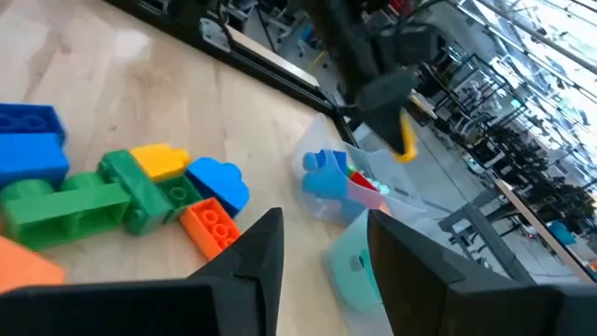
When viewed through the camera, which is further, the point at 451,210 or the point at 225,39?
the point at 451,210

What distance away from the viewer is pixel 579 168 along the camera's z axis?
369.0 centimetres

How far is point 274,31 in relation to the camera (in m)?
3.633

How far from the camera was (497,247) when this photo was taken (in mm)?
2175

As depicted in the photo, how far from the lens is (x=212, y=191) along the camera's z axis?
0.278m

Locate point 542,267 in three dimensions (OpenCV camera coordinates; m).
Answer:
(2.423, 0.979, 2.983)

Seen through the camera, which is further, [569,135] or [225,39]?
[569,135]

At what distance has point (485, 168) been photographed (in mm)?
4422

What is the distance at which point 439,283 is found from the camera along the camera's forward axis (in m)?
0.060

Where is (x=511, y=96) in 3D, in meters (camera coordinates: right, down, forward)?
(3.093, -1.068, 4.366)

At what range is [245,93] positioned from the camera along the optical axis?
508 mm

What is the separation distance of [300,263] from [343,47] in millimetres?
239

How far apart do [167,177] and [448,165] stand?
205.98 inches

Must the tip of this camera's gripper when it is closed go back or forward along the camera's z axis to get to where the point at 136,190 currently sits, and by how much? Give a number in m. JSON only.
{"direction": "forward", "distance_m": 0.115}

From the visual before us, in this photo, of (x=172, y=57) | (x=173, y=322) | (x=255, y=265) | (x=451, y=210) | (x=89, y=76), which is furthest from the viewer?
(x=451, y=210)

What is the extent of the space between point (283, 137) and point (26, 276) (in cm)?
37.2

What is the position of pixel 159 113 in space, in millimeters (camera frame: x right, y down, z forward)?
(-161, -64, 343)

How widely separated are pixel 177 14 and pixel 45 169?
36.3 cm

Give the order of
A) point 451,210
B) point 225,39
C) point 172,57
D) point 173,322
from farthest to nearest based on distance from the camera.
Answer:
1. point 451,210
2. point 225,39
3. point 172,57
4. point 173,322

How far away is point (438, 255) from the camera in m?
0.070

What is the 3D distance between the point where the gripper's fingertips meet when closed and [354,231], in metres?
0.230

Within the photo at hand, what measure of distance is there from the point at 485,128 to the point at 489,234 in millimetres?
2828

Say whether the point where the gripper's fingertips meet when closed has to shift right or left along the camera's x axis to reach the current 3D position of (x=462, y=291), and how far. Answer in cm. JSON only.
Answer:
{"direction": "right", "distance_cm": 1.9}

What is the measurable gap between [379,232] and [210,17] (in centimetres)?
54.1

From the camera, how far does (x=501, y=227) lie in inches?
107.65

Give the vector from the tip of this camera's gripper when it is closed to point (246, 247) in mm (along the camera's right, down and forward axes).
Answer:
(-24, 1, -36)

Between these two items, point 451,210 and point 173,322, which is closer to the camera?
point 173,322
